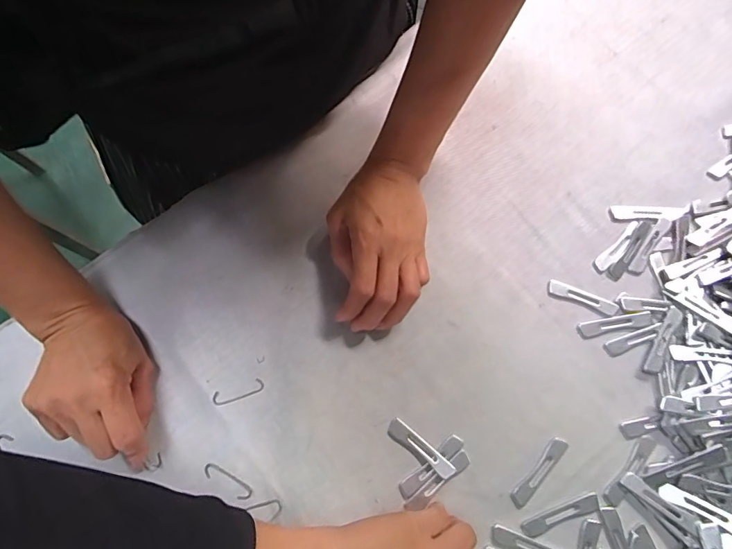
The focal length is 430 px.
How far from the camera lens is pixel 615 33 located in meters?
0.43

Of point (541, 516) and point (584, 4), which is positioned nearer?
point (541, 516)

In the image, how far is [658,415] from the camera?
331mm

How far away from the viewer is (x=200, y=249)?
0.38 meters

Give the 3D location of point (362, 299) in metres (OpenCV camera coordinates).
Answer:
(-0.002, 0.019, 0.325)

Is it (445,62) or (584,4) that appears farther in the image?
(584,4)

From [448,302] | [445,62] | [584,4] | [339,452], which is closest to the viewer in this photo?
[445,62]

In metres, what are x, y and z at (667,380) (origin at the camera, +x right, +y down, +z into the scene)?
(0.235, 0.083, 0.336)

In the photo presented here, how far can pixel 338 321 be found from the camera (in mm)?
355

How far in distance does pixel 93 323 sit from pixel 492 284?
1.020 feet

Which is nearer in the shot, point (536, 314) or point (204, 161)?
point (536, 314)

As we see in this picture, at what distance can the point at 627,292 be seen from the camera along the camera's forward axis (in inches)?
14.21

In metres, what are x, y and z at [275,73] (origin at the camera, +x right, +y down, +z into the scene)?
(-0.068, -0.150, 0.323)

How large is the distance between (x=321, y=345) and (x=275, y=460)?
3.65 inches

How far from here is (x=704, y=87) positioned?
1.372 ft

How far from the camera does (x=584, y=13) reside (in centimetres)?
43.8

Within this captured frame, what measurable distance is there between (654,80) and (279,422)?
0.47m

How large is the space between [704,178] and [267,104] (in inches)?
15.44

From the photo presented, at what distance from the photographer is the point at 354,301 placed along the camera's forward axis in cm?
32.7

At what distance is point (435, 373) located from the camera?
1.120 ft

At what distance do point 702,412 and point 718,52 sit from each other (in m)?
0.36

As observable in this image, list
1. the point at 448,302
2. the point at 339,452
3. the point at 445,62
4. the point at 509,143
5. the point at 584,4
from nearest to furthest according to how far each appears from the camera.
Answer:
the point at 445,62 → the point at 339,452 → the point at 448,302 → the point at 509,143 → the point at 584,4

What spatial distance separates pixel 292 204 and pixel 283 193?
15 mm
